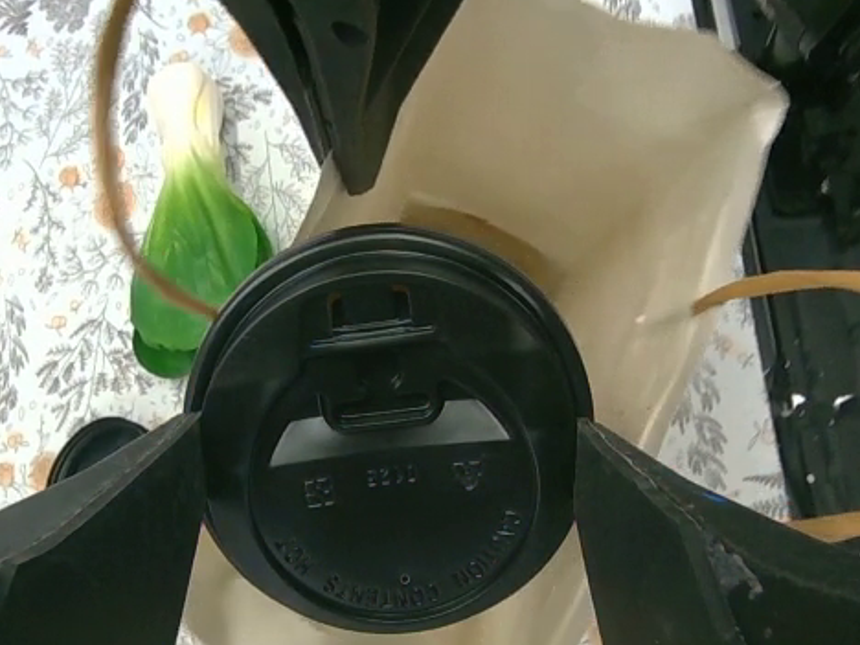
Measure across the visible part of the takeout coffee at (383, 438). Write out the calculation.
Real span ≈ 8.6 cm
Endpoints: (351, 631), (418, 230)
Apparent span = √((418 − 351)² + (631 − 230)²) = 407 px
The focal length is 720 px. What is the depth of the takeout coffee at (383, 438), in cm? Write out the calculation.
Depth = focal length × real span / apparent span = 720 × 8.6 / 407 = 15.2 cm
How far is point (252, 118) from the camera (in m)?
0.585
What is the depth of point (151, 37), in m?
0.627
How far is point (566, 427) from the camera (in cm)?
14.2
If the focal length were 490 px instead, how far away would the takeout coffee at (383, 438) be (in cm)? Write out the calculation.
Depth = focal length × real span / apparent span = 490 × 8.6 / 407 = 10.4 cm
